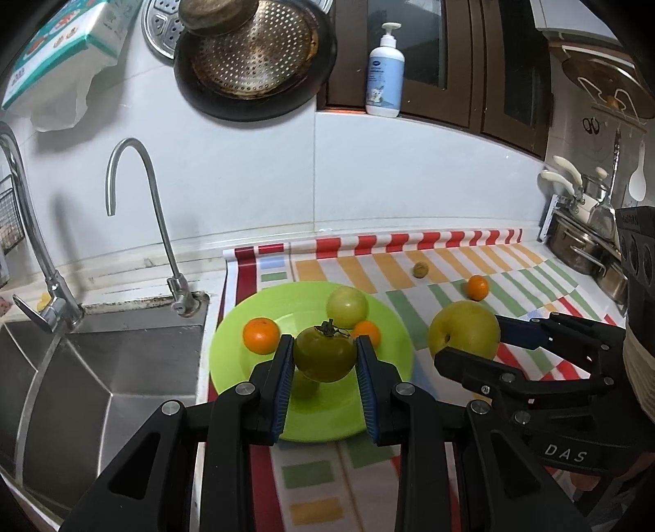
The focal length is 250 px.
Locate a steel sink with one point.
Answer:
(102, 368)

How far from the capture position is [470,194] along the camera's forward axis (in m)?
0.46

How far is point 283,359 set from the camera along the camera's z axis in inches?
3.83

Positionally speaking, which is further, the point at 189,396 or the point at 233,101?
the point at 233,101

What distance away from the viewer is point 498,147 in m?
0.40

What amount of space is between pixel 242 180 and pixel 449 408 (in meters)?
0.38

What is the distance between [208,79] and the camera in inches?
8.61

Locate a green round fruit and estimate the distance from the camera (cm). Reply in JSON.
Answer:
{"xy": [347, 307], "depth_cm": 27.9}

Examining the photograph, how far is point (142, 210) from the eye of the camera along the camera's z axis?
32.7 centimetres

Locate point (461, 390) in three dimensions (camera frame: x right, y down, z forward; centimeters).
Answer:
(14.9, 12.3, 22.6)

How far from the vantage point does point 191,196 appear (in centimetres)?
34.2

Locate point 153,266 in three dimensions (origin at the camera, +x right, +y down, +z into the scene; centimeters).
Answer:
(-30.4, -2.0, 37.3)

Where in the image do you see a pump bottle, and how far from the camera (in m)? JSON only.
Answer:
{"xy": [385, 73], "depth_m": 0.298}

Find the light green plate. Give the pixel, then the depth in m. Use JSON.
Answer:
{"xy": [310, 421], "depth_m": 0.194}

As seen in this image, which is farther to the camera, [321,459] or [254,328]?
[254,328]

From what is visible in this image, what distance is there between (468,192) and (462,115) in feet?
0.61

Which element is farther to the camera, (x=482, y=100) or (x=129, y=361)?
(x=482, y=100)

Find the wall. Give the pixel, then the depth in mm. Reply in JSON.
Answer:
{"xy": [254, 153], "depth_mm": 332}

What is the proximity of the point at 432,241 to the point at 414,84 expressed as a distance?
0.33m

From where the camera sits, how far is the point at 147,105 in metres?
0.23

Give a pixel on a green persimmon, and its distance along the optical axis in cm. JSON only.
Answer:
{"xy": [325, 354], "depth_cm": 10.4}

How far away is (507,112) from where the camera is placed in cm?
41.2

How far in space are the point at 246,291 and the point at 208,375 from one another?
15.0cm
